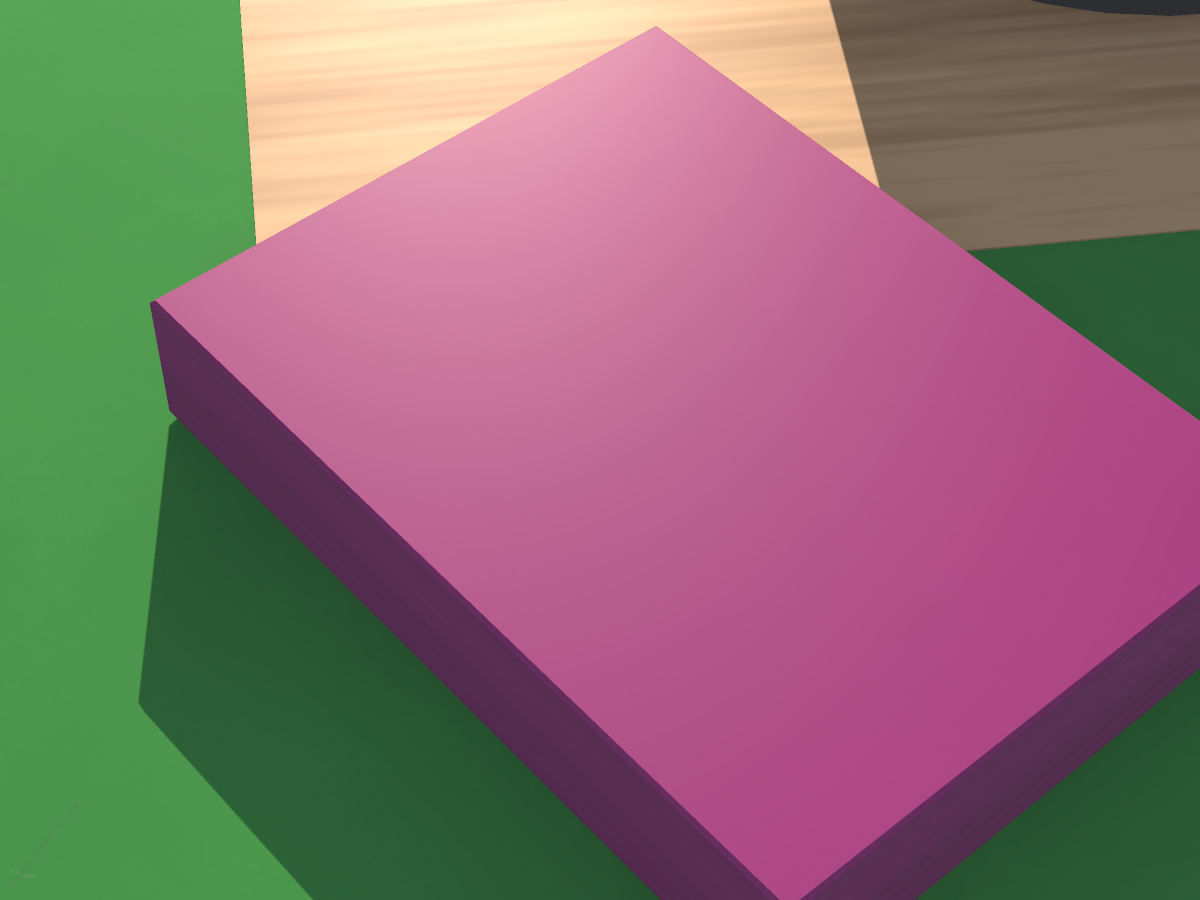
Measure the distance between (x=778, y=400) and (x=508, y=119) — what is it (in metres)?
0.089

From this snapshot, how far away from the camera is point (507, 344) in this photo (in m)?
0.431

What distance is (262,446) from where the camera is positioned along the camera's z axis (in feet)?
1.410

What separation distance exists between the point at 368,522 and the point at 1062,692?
0.119 m

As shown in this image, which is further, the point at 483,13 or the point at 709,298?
the point at 483,13

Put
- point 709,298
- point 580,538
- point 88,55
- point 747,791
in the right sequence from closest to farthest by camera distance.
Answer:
point 747,791
point 580,538
point 709,298
point 88,55

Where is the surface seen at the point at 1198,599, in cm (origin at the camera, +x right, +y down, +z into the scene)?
(9.9, 2.5, 39.9)

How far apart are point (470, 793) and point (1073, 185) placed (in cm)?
19.5

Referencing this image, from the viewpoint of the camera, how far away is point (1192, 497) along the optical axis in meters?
0.409

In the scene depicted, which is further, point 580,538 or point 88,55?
point 88,55

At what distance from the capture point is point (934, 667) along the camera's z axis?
0.385 meters

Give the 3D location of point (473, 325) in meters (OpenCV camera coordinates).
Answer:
(-0.023, -0.022, 0.434)

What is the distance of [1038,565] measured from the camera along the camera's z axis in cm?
39.9

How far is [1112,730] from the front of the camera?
409 mm

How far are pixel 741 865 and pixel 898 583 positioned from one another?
0.061m

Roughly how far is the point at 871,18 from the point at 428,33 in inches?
3.93

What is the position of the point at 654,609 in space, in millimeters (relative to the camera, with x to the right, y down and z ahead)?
(9, 26, 392)

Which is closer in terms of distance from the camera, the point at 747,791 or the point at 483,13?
the point at 747,791

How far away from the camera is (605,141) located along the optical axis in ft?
1.535

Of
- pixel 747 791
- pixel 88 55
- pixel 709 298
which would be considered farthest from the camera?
pixel 88 55

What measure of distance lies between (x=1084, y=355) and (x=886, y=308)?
36mm

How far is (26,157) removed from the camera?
1.672 feet

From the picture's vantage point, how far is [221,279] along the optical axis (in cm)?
44.2
